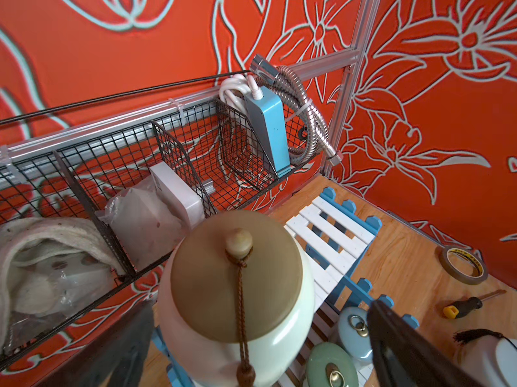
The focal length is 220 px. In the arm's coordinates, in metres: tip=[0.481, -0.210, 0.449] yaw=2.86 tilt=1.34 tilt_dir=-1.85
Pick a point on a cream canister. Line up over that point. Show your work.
Cream canister: pixel (231, 302)
Where the gripper would land: (257, 354)
Offset right in the picture ≈ -0.017 m
Offset up in the picture ≈ 0.022 m
Picture right, in the arm's axes = (cos(yaw), sin(yaw)) = (cos(2.86), sin(2.86)) = (-0.961, 0.278)
Picture up, in the arm's axes = (-sin(yaw), cos(yaw)) = (-0.278, -0.961)
Move = offset right × picture right + offset up × picture up = -0.017 × (-0.961, 0.278) + 0.022 × (-0.278, -0.961) = (0.010, -0.026) m
New position = tip + move = (0.481, -0.210) + (0.010, -0.026) = (0.491, -0.236) m
Length of the move = √(0.010² + (-0.026)²) = 0.028 m
Lined up before moving (within 0.02 m)? 0.028 ≥ 0.02, so no
